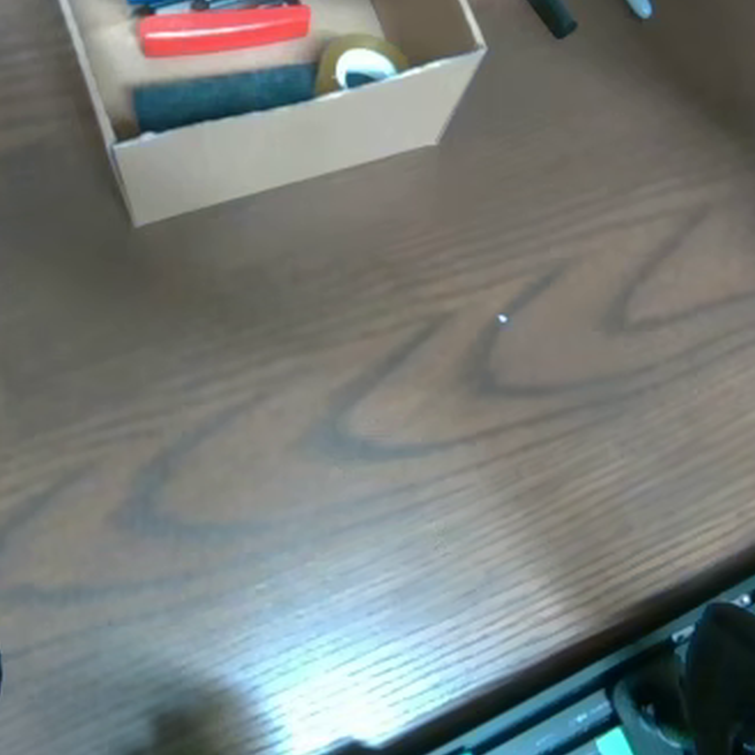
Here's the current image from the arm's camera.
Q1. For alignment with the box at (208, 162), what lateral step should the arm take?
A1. Should be 0.064 m left.

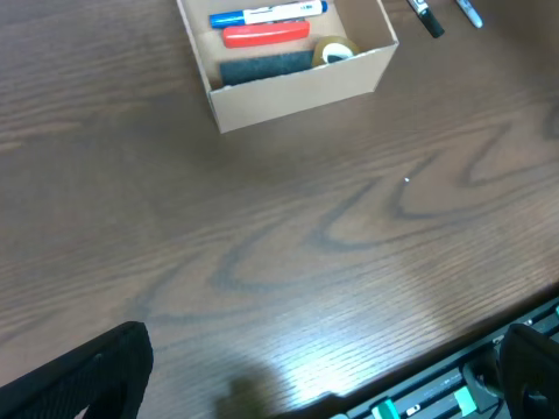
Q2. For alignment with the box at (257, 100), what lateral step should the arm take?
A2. Should be 0.064 m left.

